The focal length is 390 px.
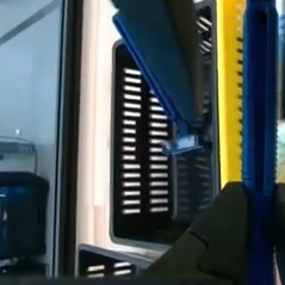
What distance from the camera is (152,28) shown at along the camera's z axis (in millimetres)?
80

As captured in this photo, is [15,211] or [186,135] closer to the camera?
[186,135]

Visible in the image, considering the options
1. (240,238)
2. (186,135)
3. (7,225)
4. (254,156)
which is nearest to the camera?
(240,238)

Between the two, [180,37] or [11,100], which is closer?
[180,37]

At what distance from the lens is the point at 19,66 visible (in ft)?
10.674

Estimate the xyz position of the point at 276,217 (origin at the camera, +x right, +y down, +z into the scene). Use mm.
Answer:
(32, 18, 88)

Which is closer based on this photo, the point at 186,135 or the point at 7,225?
the point at 186,135

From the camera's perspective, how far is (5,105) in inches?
134.25

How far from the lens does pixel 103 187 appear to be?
0.422 m

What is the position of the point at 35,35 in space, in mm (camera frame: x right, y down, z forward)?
(-761, -791, 3048)

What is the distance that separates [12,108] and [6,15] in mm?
858

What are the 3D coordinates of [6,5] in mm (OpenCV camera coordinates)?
(-1120, -1169, 3568)

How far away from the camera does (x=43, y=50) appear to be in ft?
9.565

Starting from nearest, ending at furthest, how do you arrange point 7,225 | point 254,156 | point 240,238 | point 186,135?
point 240,238, point 254,156, point 186,135, point 7,225

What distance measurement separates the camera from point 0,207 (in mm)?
2529

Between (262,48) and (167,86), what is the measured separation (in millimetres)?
24

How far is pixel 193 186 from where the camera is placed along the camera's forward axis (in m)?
0.307

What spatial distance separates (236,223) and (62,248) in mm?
405

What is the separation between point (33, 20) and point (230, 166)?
313.5 cm

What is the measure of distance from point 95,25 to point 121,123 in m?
0.195

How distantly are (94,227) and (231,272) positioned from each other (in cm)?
38.1

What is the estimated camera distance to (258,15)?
0.281ft

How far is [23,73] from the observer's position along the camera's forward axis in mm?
3178
